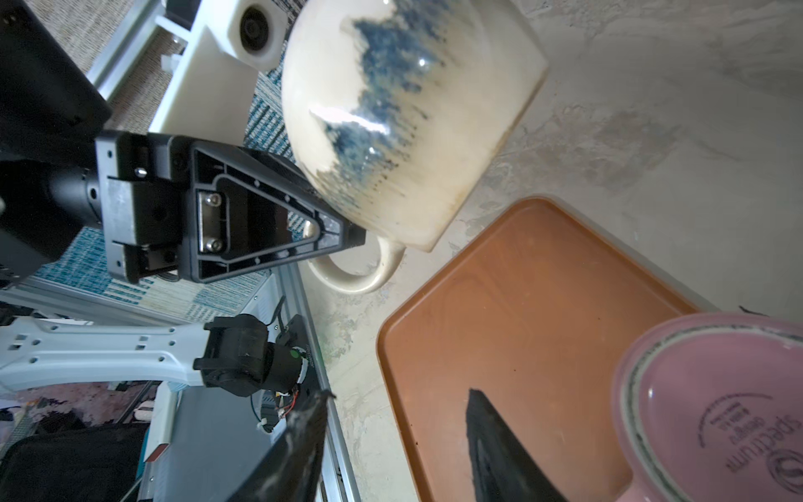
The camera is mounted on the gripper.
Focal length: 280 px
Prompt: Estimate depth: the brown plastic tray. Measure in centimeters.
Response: Around 27.1 centimeters.

